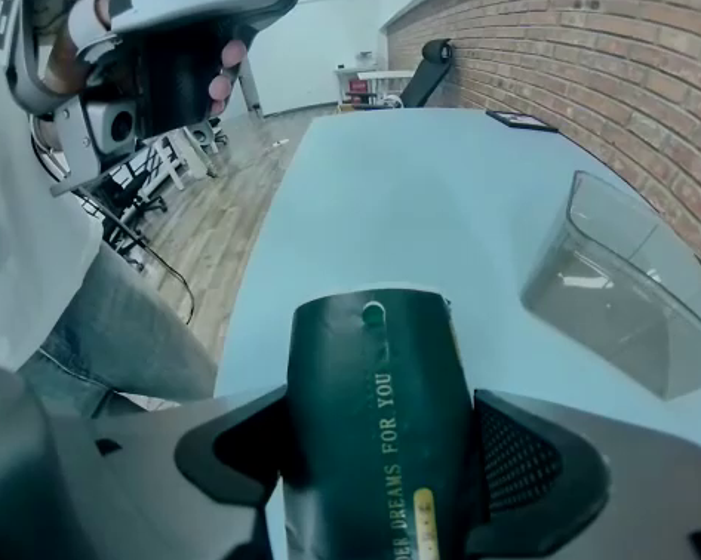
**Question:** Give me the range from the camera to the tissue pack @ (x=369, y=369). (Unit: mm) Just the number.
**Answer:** 78

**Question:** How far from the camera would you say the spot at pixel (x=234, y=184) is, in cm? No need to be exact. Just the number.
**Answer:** 220

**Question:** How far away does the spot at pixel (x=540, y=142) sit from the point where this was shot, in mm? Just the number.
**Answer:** 408

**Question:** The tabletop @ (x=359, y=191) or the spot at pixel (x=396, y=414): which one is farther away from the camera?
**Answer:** tabletop @ (x=359, y=191)

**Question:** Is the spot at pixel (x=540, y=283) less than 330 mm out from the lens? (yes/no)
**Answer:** Yes

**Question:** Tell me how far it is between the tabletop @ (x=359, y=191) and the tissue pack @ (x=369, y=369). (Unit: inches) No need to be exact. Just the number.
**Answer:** 12

